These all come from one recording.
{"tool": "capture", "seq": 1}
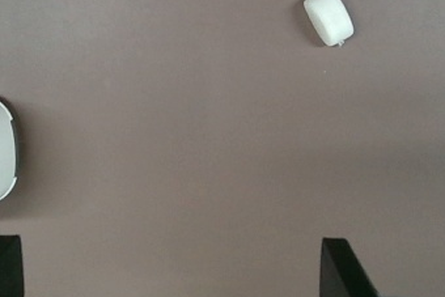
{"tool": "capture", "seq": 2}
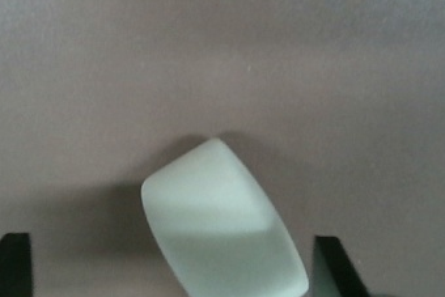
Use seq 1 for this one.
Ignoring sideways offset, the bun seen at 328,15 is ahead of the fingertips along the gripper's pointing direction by 41.1cm.
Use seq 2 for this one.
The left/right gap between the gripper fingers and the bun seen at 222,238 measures 1.6cm to the right.
